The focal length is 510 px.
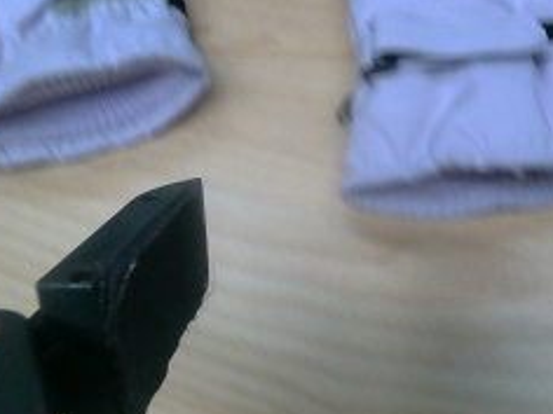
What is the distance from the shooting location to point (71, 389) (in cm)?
7.2

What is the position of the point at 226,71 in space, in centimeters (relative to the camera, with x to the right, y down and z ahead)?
(-2.4, -6.8, 25.8)

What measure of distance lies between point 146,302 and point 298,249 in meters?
0.124

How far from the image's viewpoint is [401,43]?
194mm

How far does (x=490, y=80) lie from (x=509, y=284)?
0.076m

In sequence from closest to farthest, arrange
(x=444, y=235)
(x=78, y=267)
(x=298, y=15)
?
(x=78, y=267) → (x=444, y=235) → (x=298, y=15)

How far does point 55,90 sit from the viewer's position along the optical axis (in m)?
0.219

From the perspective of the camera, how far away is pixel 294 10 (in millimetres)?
277

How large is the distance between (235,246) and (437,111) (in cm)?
9.3

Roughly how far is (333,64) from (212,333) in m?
0.141

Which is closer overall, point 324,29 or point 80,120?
point 80,120

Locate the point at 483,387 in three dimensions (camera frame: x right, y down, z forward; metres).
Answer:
(0.067, 0.059, 0.159)

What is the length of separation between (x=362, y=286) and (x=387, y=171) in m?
0.043

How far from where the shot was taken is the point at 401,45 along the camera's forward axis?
0.193 m

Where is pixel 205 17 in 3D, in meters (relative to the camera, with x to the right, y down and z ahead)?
(-0.038, -0.105, 0.284)

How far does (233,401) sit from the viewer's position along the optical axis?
0.173 meters

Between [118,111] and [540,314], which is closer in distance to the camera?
[540,314]

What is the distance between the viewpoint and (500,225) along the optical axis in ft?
0.616

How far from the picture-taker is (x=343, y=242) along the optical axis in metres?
0.196

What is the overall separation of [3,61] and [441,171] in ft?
0.645

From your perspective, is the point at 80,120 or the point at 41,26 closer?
the point at 80,120

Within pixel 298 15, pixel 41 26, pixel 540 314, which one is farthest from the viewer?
pixel 298 15

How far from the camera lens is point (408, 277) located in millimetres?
184
